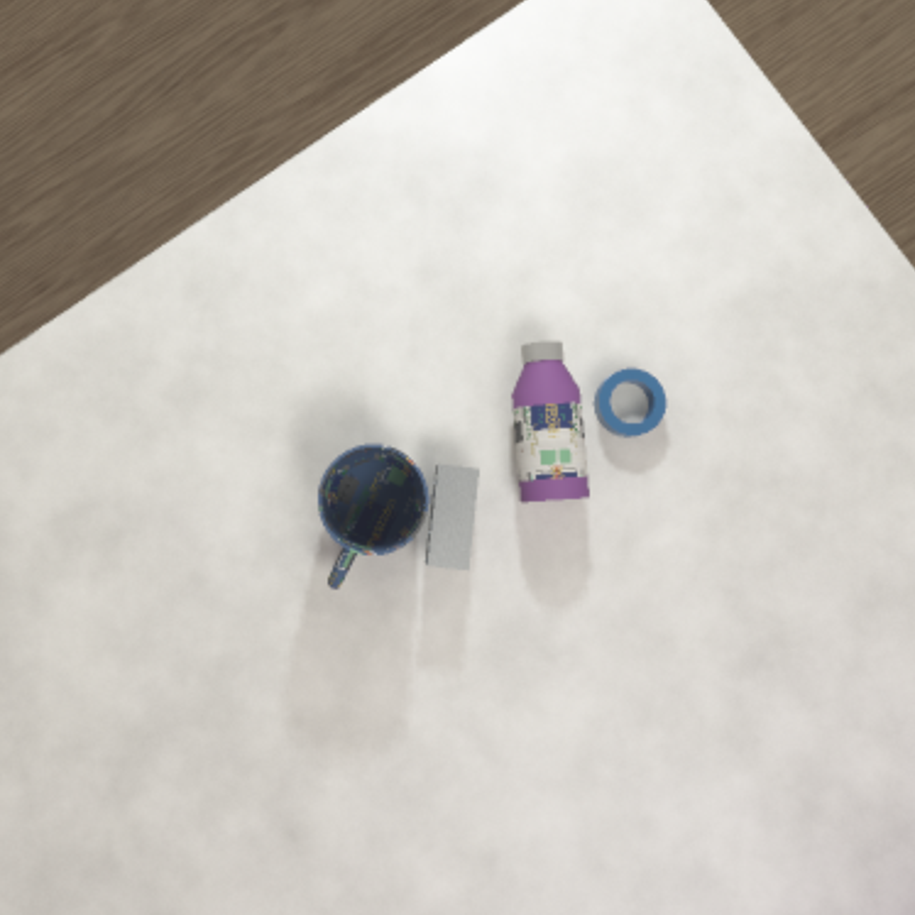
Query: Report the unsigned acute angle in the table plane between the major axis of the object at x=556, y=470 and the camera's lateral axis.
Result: About 86 deg.
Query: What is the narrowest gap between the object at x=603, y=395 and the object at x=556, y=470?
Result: About 0.6 in.
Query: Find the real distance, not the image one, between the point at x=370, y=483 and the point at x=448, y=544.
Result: About 3.2 in.
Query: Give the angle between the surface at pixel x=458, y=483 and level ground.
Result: About 0 deg.
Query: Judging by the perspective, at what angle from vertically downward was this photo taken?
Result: About 5 deg.
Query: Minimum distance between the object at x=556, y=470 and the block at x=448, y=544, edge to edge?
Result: About 1.1 in.
